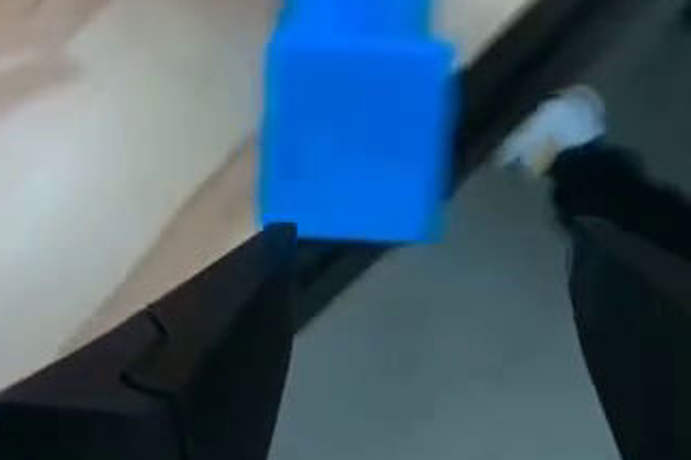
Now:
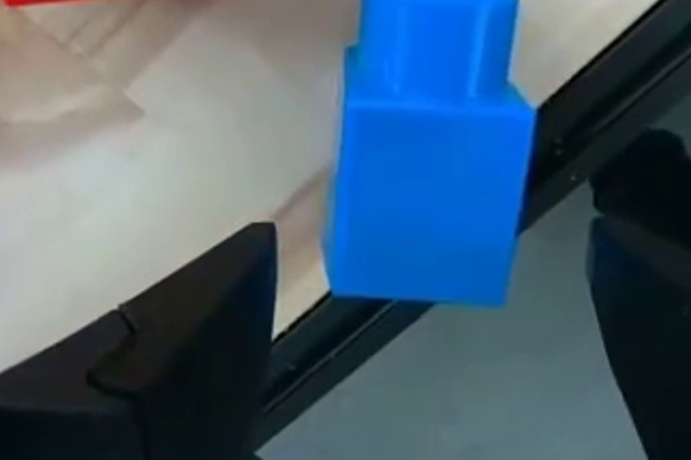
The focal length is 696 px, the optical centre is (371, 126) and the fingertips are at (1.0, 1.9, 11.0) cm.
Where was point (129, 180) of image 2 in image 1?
[67, 139]
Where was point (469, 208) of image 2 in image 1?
[393, 143]
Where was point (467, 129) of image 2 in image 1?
[391, 66]
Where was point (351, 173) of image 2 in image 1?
[281, 114]
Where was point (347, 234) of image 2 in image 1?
[280, 173]
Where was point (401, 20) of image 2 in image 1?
out of view
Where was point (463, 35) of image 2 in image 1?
out of view
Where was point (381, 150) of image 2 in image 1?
[311, 89]
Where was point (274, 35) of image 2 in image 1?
out of view
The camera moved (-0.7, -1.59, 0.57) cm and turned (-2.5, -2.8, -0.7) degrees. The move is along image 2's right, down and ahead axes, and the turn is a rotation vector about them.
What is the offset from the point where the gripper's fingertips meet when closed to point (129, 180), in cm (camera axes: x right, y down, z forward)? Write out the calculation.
Same point in image 1: (67, 139)
Lens distortion: small
Without the rotation = (67, 139) rotated by (2.5, 2.8, 0.7) degrees = (107, 105)
Disparity in y = 105 - 180 = -75 px
Pixels from centre = 105 - 126 = -21 px
Depth = (focal length * move down - pixels from centre * move ahead) / disparity = (696 * (-1.59) - (-21) * 0.57) / (-75) = (-1106.64 - (-11.97)) / (-75) = -1094.67 / (-75) = 14.6 cm
Right of the camera = (x - centre x) * depth / focal length = (129 - 371) * 14.6 / 696 = -5.1 cm
Down from the camera = (y - centre y) * depth / focal length = (180 - 126) * 14.6 / 696 = 1.1 cm
From the fingertips = (right, down, depth) - fingertips = (-5.1, 1.1, 14.6) - (1.0, 1.9, 11.0) = (-6.1, -0.8, 3.6) cm
Between the fingers? no
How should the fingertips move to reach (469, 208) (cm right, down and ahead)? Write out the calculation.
Same point in image 1: (393, 143)
Lens distortion: small
Without the rotation = (393, 143) rotated by (2.5, 2.8, 0.7) degrees = (427, 113)
Disparity in y = 113 - 208 = -95 px
Pixels from centre = 113 - 126 = -13 px
Depth = (focal length * move down - pixels from centre * move ahead) / disparity = (696 * (-1.59) - (-13) * 0.57) / (-95) = (-1106.64 - (-7.41)) / (-95) = -1099.23 / (-95) = 11.6 cm
Right of the camera = (x - centre x) * depth / focal length = (469 - 371) * 11.6 / 696 = 1.6 cm
Down from the camera = (y - centre y) * depth / focal length = (208 - 126) * 11.6 / 696 = 1.4 cm
From the fingertips = (right, down, depth) - fingertips = (1.6, 1.4, 11.6) - (1.0, 1.9, 11.0) = (0.6, -0.5, 0.6) cm
Between the fingers? maybe
